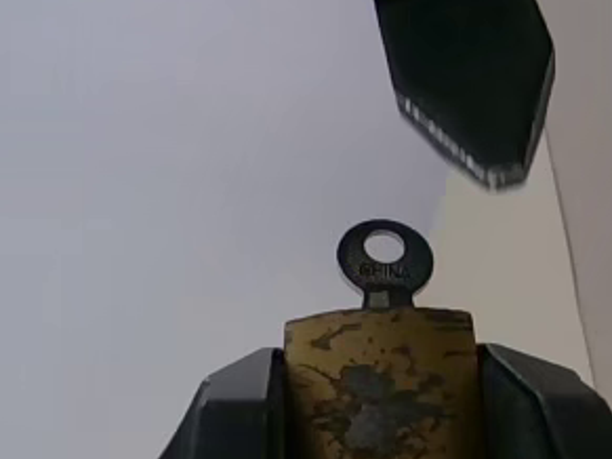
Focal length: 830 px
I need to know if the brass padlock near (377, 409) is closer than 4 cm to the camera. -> Nope
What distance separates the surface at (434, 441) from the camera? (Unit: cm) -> ~8.8 cm
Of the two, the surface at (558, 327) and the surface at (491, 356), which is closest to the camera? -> The surface at (491, 356)
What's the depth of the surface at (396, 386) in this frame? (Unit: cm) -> ~9.1 cm
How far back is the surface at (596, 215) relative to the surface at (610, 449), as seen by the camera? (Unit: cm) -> ~31.7 cm
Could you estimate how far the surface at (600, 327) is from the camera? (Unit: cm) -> ~35.8 cm
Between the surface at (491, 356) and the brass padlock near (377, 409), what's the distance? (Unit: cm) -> ~1.6 cm
